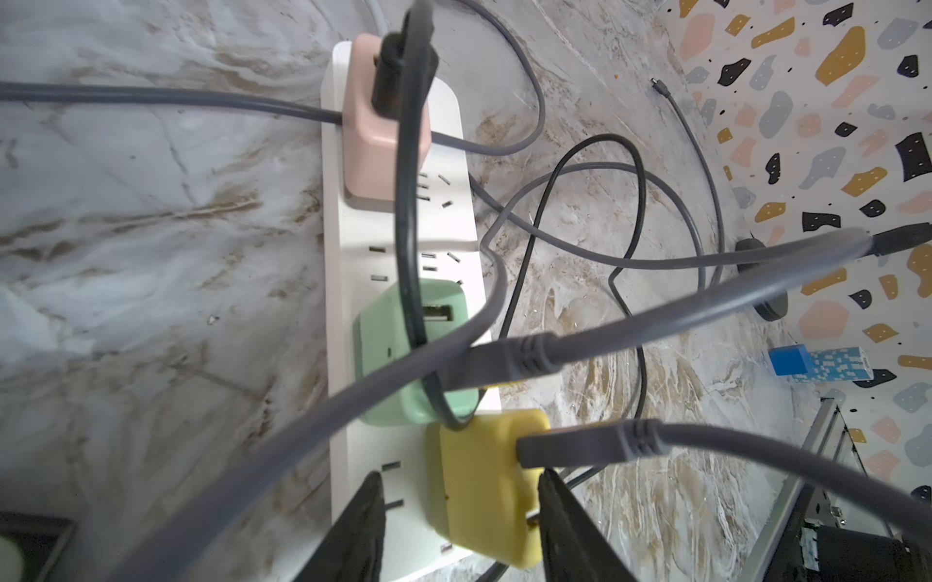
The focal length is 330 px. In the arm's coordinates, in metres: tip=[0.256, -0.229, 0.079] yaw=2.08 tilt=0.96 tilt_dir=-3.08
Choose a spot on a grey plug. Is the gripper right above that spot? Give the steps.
Grey plug: pixel (580, 446)
Going straight down, the gripper lands at: (409, 475)
Gap right in the picture ≈ 0.014 m
Gap up in the picture ≈ 0.011 m
Picture right, in the arm's axes = (cos(yaw), sin(yaw)) = (cos(2.08), sin(2.08)) = (-0.487, 0.873)
Picture up, in the arm's axes = (-sin(yaw), cos(yaw)) = (-0.873, -0.487)
Move = gap right × picture right + gap up × picture up = 0.014 × (-0.487, 0.873) + 0.011 × (-0.873, -0.487) = (-0.016, 0.007) m
Goal = tip + move = (0.256, -0.229) + (-0.016, 0.007) = (0.240, -0.222) m
Distance to move = √((-0.016)² + 0.007²) = 0.017 m
Lined up (within 0.02 m)? 0.017 < 0.02, so yes
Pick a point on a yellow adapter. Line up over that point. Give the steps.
Yellow adapter: pixel (483, 504)
Going straight down, the gripper lands at: (409, 475)
Gap right in the picture ≈ 0.007 m
Gap up in the picture ≈ -0.005 m
Picture right, in the arm's axes = (cos(yaw), sin(yaw)) = (cos(2.08), sin(2.08)) = (-0.487, 0.873)
Picture up, in the arm's axes = (-sin(yaw), cos(yaw)) = (-0.873, -0.487)
Move = gap right × picture right + gap up × picture up = 0.007 × (-0.487, 0.873) + (-0.005) × (-0.873, -0.487) = (0.001, 0.009) m
Goal = tip + move = (0.256, -0.229) + (0.001, 0.009) = (0.257, -0.220) m
Distance to move = √(0.001² + 0.009²) = 0.009 m
Lined up already (within 0.02 m)? 0.009 < 0.02, so yes
